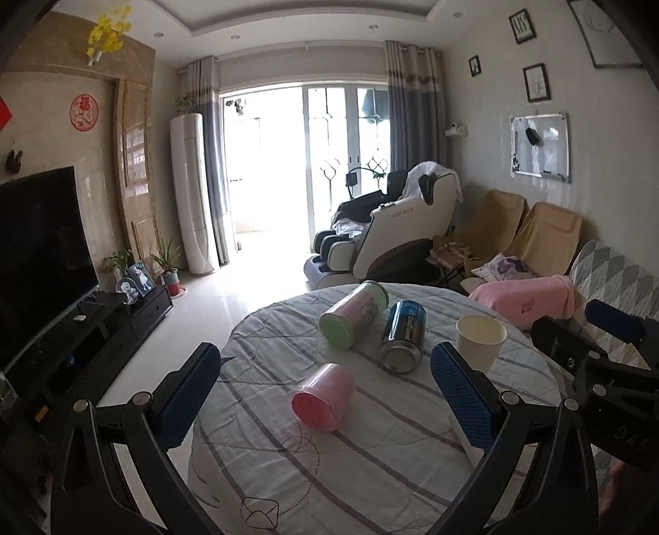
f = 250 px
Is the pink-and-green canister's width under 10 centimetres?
yep
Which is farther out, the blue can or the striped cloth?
blue can
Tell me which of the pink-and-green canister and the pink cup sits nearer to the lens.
pink cup
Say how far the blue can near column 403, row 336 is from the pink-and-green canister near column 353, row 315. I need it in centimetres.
8.5
